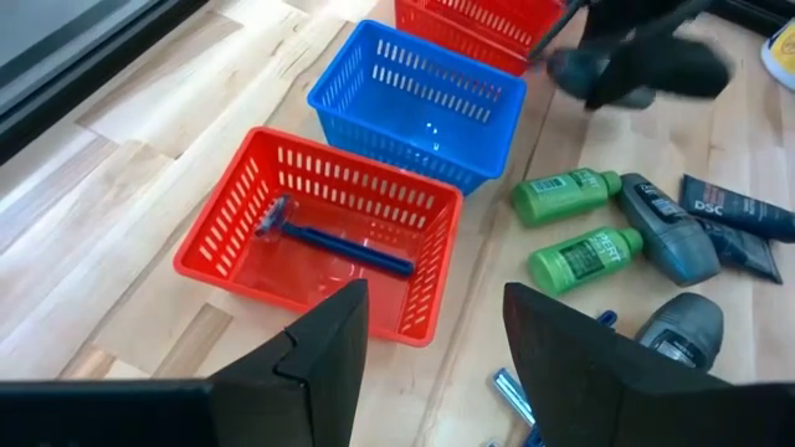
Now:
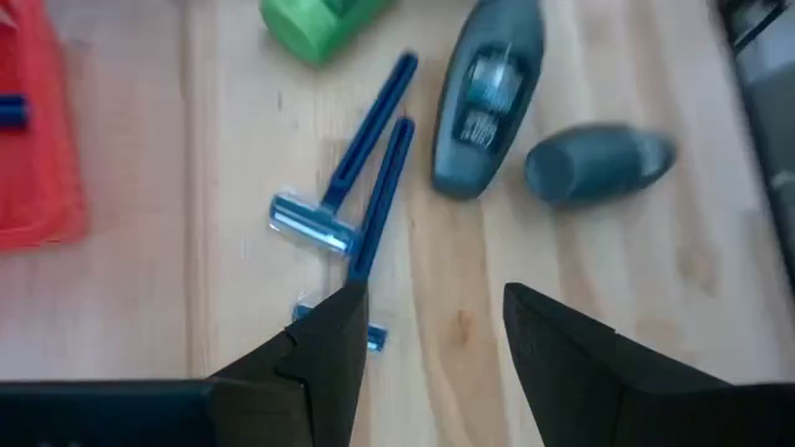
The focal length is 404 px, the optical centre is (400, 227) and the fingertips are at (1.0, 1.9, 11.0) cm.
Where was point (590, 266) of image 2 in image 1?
out of view
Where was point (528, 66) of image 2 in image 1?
[702, 359]
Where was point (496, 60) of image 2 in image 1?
[677, 346]
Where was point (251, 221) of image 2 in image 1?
[479, 369]
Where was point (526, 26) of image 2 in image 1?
[707, 333]
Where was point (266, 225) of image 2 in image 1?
[489, 381]
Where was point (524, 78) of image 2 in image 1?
[696, 367]
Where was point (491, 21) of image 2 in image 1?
[678, 318]
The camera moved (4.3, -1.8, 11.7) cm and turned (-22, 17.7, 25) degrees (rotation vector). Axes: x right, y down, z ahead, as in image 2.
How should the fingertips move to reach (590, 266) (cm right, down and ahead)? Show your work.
In image 1: out of view, so can't triangulate
Depth: about 20.0 cm
Right of the camera = (x - centre x) * depth / focal length = (590 - 400) * 20.0 / 404 = 9.4 cm
Down from the camera = (y - centre y) * depth / focal length = (266 - 227) * 20.0 / 404 = 1.9 cm
From the fingertips = (right, down, depth) - fingertips = (9.4, 1.9, 20.0) - (1.0, 1.9, 11.0) = (8.4, 0.0, 9.0) cm
If I closed now, would that point be between the fingertips? no
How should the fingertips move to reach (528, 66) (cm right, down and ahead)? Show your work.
In image 1: (702, 359)
Lens distortion: small
With the camera's turn undone = (702, 359) rotated by (22, -17.7, -25) degrees = (534, 102)
Parallax in y = 102 - 66 = 36 px
Pixels from centre = 102 - 227 = -125 px
Depth = (focal length * move down - pixels from centre * move ahead) / parallax = (404 * (-1.8) - (-125) * 11.7) / 36 = (-727.2 - (-1462.5)) / 36 = 735.3 / 36 = 20.4 cm
Right of the camera = (x - centre x) * depth / focal length = (528 - 400) * 20.4 / 404 = 6.5 cm
Down from the camera = (y - centre y) * depth / focal length = (66 - 227) * 20.4 / 404 = -8.1 cm
From the fingertips = (right, down, depth) - fingertips = (6.5, -8.1, 20.4) - (1.0, 1.9, 11.0) = (5.5, -10.0, 9.4) cm
If I closed now, would that point be between the fingertips? no
